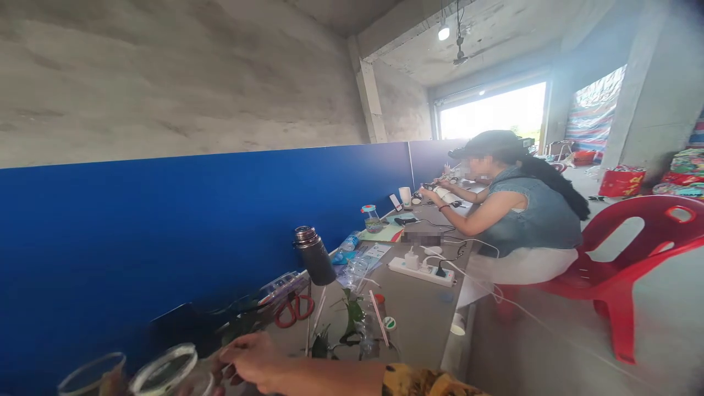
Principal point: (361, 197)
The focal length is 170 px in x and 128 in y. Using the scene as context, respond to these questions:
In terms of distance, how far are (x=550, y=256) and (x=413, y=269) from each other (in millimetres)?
608

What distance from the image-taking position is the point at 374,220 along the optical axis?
2.980ft

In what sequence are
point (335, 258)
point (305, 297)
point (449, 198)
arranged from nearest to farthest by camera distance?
point (305, 297), point (335, 258), point (449, 198)

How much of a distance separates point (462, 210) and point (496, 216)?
1.219 ft

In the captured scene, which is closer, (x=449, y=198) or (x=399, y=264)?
(x=399, y=264)

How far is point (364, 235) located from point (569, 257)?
2.829 feet

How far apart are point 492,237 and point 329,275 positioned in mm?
727

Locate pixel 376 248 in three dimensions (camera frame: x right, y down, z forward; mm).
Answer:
(65, 296, 752)

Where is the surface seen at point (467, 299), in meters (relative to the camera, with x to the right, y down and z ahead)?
(0.684, 0.888, 1.125)

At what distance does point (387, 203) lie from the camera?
1169 millimetres

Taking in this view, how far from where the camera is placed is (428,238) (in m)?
0.772

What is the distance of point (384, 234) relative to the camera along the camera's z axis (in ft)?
2.827

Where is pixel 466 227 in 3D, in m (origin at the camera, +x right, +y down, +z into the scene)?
(0.442, 0.175, 0.734)

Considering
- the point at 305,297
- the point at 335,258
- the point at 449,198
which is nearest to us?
the point at 305,297

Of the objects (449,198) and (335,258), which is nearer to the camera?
(335,258)

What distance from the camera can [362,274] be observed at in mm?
562

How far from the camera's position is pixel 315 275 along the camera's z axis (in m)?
0.569

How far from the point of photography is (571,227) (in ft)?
2.189

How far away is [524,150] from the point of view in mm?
717

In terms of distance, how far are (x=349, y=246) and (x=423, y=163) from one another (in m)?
1.271

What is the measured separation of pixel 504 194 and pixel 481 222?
168 mm

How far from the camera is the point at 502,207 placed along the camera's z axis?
64.9cm
